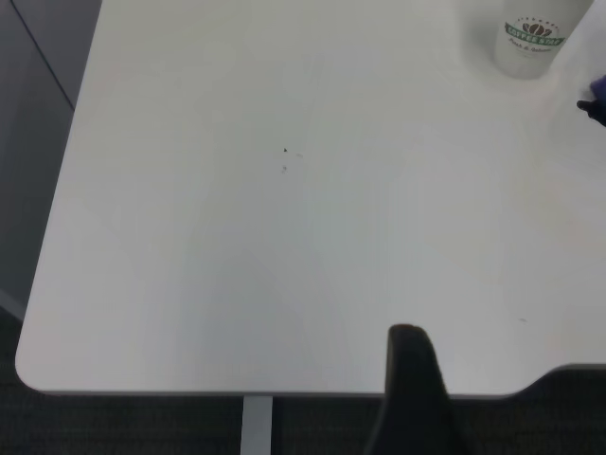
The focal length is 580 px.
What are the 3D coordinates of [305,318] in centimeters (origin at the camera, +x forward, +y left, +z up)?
(48.8, 0.3, -7.1)

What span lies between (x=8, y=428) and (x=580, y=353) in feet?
4.251

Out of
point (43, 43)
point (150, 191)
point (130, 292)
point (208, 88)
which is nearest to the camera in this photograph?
point (130, 292)

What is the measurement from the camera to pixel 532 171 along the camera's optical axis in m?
0.552

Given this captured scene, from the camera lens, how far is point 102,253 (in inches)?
20.56

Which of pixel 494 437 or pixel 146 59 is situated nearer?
pixel 146 59

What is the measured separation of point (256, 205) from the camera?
54.2 cm

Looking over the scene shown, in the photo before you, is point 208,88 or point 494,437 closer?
point 208,88

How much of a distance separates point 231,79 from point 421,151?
0.215m

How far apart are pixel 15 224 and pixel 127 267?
20.23 inches

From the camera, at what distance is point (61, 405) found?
1.352 meters

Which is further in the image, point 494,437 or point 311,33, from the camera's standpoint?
point 494,437

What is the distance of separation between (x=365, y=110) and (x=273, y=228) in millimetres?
164

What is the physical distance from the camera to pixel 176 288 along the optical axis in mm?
504

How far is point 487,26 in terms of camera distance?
0.643 meters

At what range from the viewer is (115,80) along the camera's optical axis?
0.619m

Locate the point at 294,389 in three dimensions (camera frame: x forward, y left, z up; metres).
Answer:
(0.461, 0.011, -0.123)

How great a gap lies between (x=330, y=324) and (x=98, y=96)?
0.347 metres

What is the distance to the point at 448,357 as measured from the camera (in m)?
0.469

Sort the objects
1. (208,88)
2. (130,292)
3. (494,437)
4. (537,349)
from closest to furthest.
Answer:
(537,349) < (130,292) < (208,88) < (494,437)

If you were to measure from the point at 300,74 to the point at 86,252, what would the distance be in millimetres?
282

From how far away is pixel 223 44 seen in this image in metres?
0.641

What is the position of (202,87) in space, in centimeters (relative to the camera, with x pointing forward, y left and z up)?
(61.2, 11.3, 15.4)
